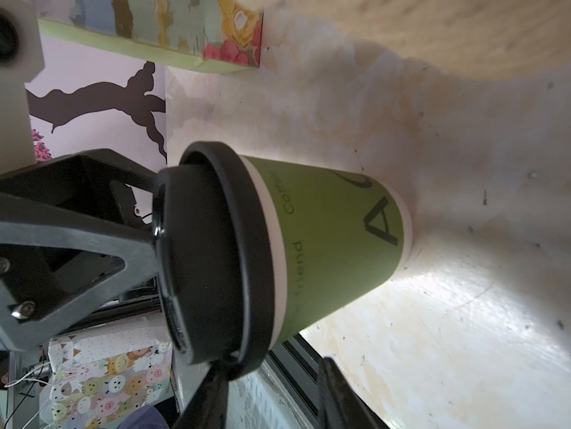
Input: Which one, up or down in the camera frame, makes the tool point straight at the green-sided paper cup near column 313, row 241?
Output: up
Input: Would moving the gripper 4 centimeters in its pointing direction leave it still before the green-sided paper cup near column 313, row 241?
Output: no
Input: The green-sided paper cup near column 313, row 241, left of the hand or right of it?
Output: right
